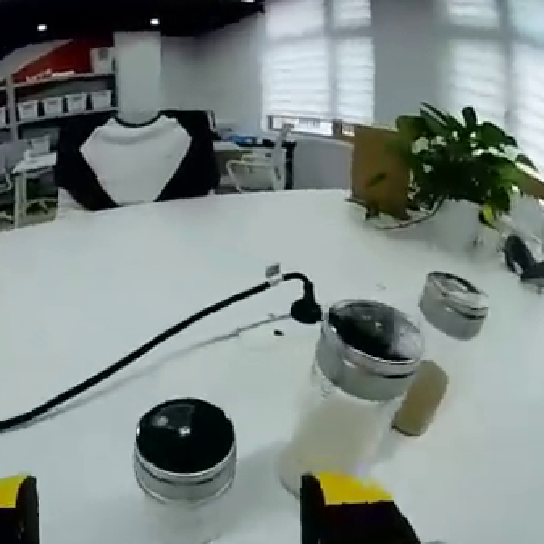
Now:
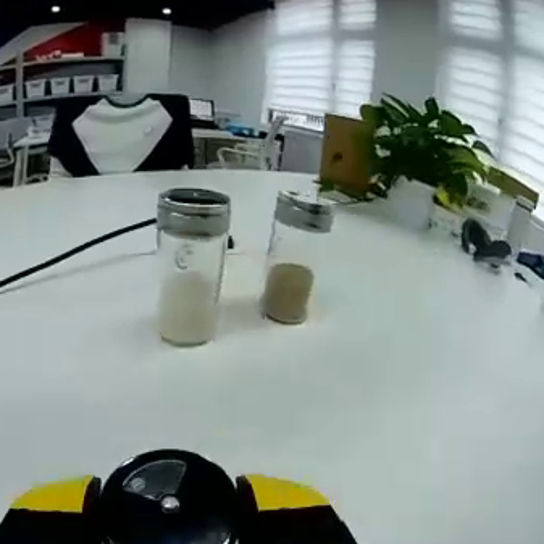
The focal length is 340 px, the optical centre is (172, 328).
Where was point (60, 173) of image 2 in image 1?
[71, 205]
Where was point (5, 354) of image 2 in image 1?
[80, 535]
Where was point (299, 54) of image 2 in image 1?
[294, 56]
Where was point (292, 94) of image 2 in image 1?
[291, 98]
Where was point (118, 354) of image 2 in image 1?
[241, 521]
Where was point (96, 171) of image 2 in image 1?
[112, 203]
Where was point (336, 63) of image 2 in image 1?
[334, 64]
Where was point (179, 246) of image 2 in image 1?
[352, 404]
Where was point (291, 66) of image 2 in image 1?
[287, 70]
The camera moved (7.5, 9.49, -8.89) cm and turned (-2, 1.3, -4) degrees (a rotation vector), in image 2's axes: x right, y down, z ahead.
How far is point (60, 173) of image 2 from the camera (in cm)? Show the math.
Match in image 1: (71, 205)
Lens distortion: too large to triangulate
Depth ~ 95.9 cm
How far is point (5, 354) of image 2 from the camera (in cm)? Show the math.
Match in image 1: (80, 535)
Lens distortion: too large to triangulate
Depth ~ 26.9 cm
